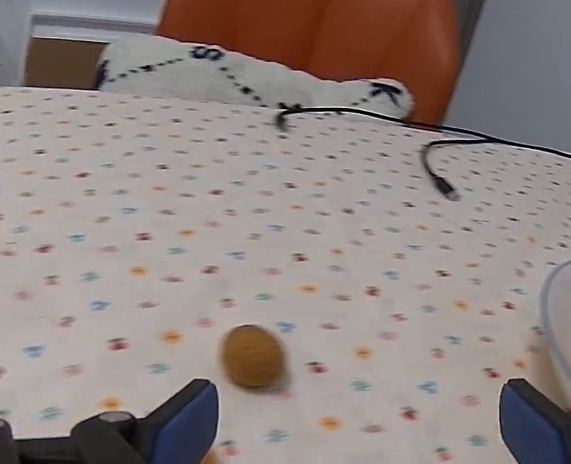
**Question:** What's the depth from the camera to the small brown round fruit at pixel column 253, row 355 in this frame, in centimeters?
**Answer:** 22.9 centimeters.

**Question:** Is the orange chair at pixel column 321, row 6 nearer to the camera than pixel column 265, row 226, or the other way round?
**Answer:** Pixel column 265, row 226.

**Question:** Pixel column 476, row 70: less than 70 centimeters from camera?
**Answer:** No.

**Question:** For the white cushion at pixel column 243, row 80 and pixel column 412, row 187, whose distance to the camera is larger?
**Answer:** The white cushion at pixel column 243, row 80.

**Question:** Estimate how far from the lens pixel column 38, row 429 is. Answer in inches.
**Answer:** 7.7 inches.

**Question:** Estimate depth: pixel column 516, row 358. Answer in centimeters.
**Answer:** 28.5 centimeters.

